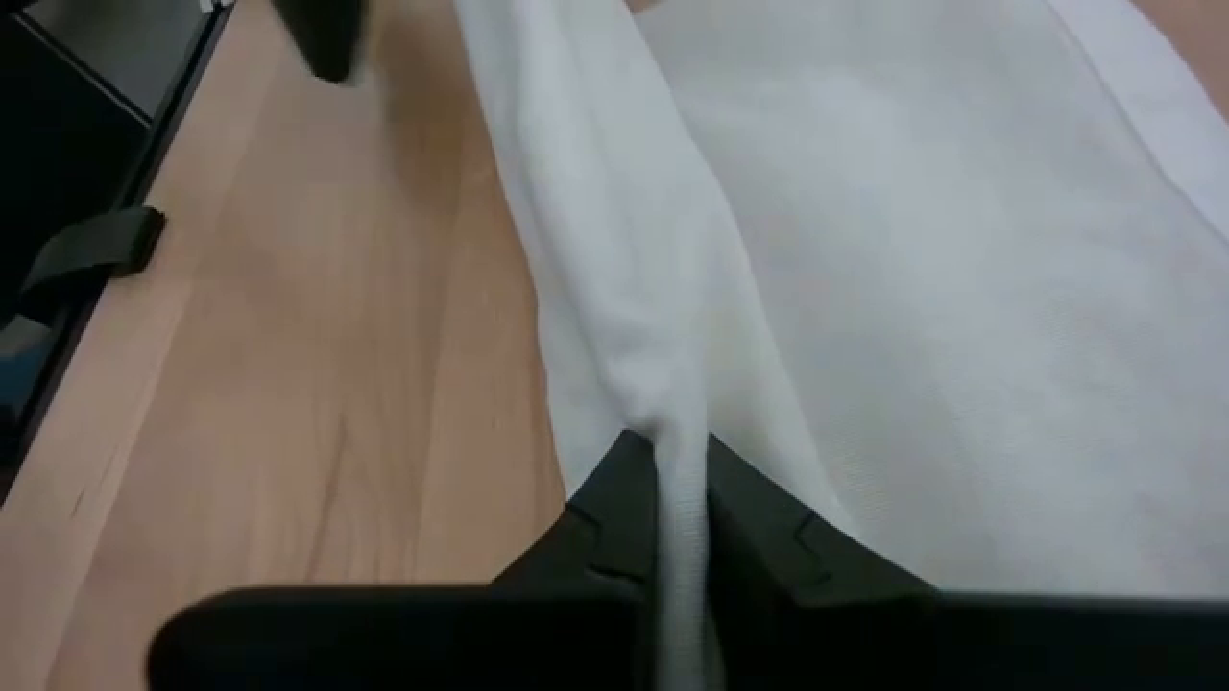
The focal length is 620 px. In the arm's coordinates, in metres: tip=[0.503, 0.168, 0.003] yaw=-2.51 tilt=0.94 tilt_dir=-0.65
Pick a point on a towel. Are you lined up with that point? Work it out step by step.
Towel: pixel (648, 427)
Going straight down, the gripper lands at: (679, 453)
Error right in the picture ~ -0.002 m
Error up in the picture ~ 0.002 m
Picture right, in the arm's axes = (cos(yaw), sin(yaw)) = (cos(-2.51), sin(-2.51)) = (-0.807, -0.590)
Picture up, in the arm's axes = (-sin(yaw), cos(yaw)) = (0.590, -0.807)
Move = error right * picture right + error up * picture up = -0.002 * (-0.807, -0.590) + 0.002 * (0.590, -0.807) = (0.003, 0.000) m
New position = tip + move = (0.503, 0.168) + (0.003, 0.000) = (0.506, 0.168) m
Distance to move = sqrt(0.003**2 + 0.000**2) = 0.003 m
Lined up (within 0.02 m)? 0.003 < 0.02, so yes
